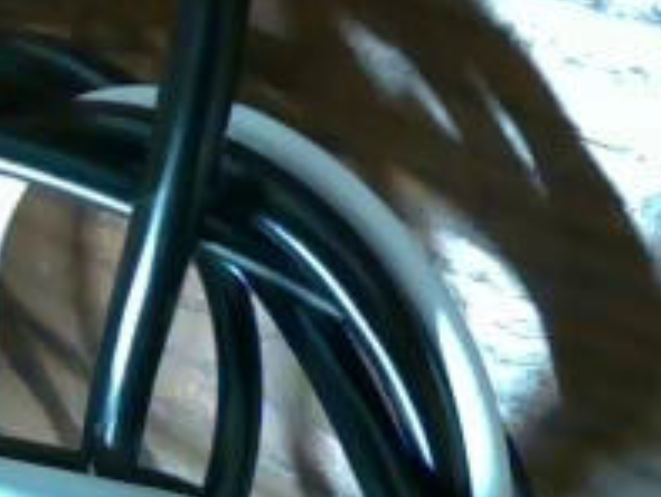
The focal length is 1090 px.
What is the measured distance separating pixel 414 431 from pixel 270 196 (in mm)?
22

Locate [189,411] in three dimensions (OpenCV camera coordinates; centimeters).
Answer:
(-1.5, 1.8, 12.1)

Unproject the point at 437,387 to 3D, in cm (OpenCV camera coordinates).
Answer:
(0.9, 1.1, 8.7)

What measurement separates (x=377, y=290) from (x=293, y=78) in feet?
0.068

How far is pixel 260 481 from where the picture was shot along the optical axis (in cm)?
12.2

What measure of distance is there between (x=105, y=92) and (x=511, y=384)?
0.146 ft

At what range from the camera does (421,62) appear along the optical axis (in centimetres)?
8.8

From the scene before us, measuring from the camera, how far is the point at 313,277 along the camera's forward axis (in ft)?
0.286

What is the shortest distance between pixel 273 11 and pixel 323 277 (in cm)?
2.3

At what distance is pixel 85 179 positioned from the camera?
9.4 cm

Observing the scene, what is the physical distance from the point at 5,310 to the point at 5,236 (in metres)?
0.017

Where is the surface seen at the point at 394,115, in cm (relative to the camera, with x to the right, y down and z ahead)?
(0.5, -1.1, 9.1)

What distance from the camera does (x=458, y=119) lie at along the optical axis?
8.9 centimetres

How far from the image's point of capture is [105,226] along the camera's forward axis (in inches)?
4.51

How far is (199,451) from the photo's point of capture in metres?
0.122

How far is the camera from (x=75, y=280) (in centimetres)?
12.1

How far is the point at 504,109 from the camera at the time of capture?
86 millimetres
